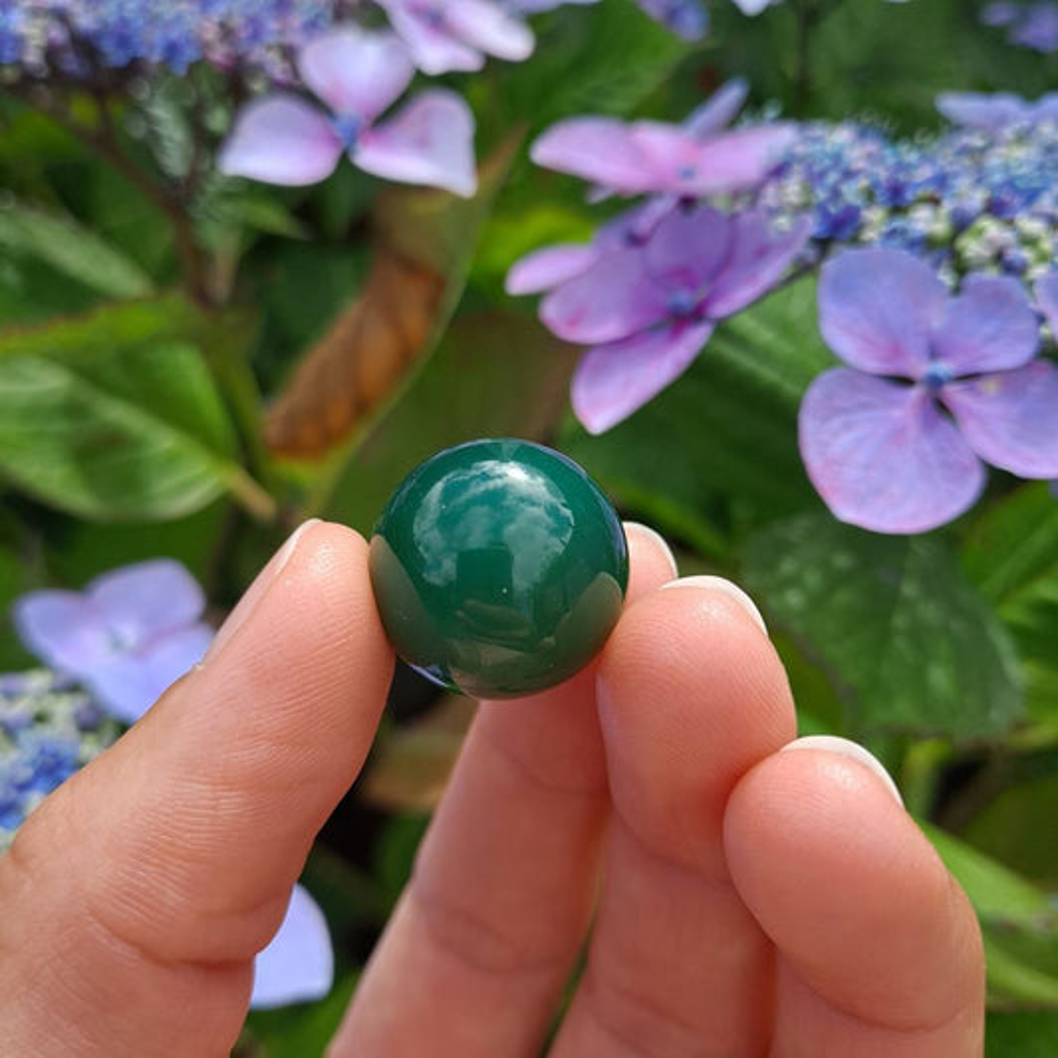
[request] the green agate sphere at x=499, y=568 how wide
[reply] around 0.023 m
[request] What's the 3D distance the purple hydrangea flower at x=661, y=304 to the green agate sphere at x=499, y=568?
[reply] around 0.066 m
[request] Find the depth of the green agate sphere at x=499, y=568.
[reply] around 0.174 m
